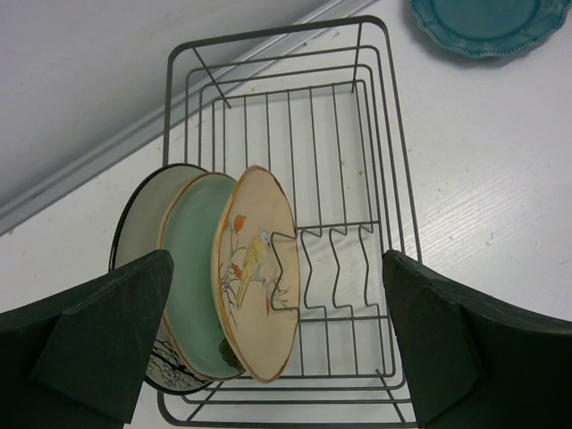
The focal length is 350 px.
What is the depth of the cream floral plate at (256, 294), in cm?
30.4
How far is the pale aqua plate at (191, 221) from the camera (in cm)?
29.0
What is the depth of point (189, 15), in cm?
44.8
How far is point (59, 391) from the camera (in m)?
0.078
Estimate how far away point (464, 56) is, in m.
0.459
